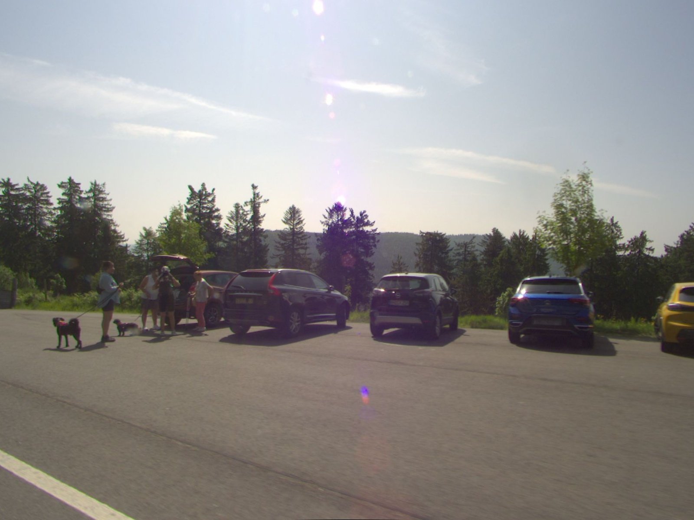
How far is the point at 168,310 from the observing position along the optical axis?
1064 cm

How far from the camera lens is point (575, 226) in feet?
45.8

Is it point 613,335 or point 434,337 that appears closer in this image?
point 434,337

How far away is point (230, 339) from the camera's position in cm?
1000

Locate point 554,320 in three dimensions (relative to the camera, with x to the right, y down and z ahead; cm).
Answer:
(443, 124, 906)

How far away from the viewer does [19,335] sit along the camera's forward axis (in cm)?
1034

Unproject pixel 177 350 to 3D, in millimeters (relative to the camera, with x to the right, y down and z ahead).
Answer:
(-3363, 1719, 8404)

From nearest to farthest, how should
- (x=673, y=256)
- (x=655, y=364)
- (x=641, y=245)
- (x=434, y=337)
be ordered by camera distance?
(x=655, y=364)
(x=434, y=337)
(x=641, y=245)
(x=673, y=256)

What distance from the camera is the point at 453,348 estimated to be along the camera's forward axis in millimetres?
9117

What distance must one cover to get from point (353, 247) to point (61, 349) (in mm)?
62944

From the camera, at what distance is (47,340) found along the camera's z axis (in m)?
9.53

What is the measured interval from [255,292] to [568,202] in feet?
34.7

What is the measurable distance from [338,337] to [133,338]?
15.9 feet

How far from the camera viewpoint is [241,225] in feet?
252

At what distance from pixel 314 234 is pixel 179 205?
58.1 meters

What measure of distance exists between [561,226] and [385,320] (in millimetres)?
6976

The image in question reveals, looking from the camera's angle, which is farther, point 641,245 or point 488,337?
point 641,245

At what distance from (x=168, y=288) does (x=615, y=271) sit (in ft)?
285

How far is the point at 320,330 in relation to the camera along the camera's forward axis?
11994mm

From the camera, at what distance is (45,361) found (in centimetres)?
717

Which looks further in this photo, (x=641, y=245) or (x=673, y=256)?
(x=673, y=256)

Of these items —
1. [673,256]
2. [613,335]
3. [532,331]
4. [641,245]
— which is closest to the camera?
[532,331]

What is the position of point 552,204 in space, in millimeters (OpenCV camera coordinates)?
(6637, -1735, 13807)
